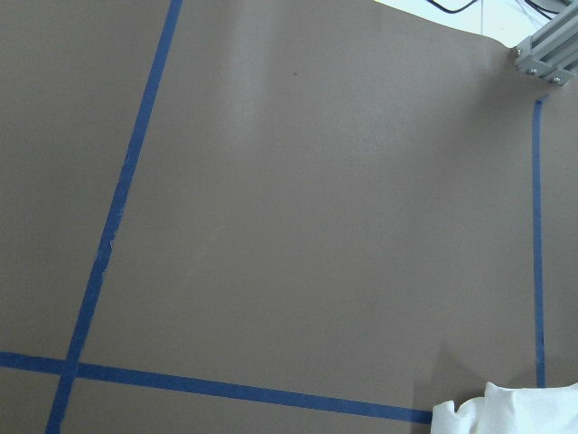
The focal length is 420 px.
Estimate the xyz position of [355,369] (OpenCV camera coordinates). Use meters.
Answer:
(0.054, 0.123, 0.344)

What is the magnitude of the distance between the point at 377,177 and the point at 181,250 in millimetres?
190

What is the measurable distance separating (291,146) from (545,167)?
284 millimetres

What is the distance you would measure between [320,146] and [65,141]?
0.21 m

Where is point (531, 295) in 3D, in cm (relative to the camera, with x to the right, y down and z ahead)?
(23.6, 7.4, 40.8)

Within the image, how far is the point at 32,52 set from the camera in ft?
1.11

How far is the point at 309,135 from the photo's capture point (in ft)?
1.27

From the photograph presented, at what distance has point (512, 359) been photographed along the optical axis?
0.39 meters

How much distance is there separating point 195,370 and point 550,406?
0.32m

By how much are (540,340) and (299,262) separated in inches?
9.76

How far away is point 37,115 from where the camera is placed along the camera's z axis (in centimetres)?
32.7

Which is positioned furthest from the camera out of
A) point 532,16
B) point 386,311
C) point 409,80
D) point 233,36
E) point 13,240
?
point 532,16

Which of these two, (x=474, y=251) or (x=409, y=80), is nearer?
(x=474, y=251)

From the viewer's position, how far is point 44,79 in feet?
1.10

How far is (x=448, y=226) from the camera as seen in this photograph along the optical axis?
0.40 meters

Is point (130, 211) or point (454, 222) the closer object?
point (130, 211)

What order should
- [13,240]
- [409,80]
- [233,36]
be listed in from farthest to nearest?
[409,80], [233,36], [13,240]

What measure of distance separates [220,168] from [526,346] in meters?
0.33

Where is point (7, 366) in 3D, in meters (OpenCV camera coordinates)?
(-0.190, 0.099, 0.282)

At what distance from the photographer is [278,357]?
0.33 metres

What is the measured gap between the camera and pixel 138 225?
12.88 inches

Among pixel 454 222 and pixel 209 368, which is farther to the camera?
pixel 454 222

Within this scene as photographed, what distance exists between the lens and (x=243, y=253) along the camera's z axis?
1.126ft
